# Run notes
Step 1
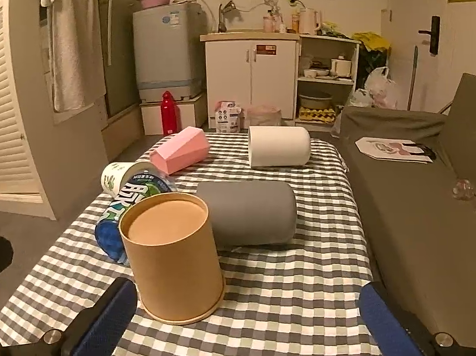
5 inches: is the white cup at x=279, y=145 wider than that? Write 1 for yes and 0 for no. 0
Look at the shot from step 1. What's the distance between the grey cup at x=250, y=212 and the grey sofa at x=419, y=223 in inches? 24.1
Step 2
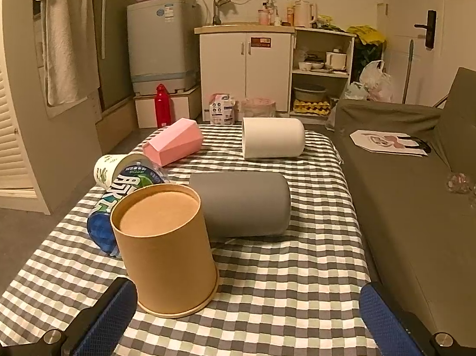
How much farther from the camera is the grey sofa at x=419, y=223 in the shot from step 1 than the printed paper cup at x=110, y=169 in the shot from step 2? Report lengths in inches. 13.0
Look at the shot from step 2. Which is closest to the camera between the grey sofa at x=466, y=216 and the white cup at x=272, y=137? white cup
